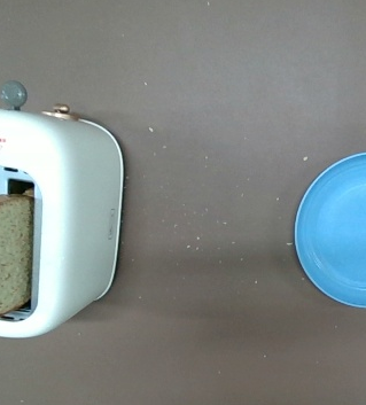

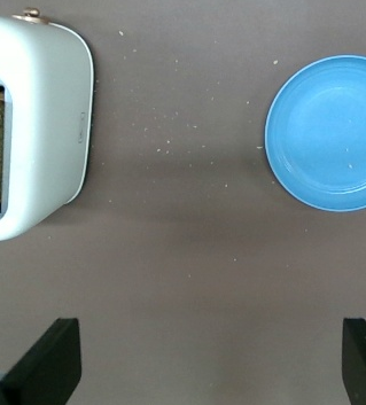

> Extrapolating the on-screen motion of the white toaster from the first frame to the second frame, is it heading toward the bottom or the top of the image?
The top
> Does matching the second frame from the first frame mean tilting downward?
Yes
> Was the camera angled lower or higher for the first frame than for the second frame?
Higher
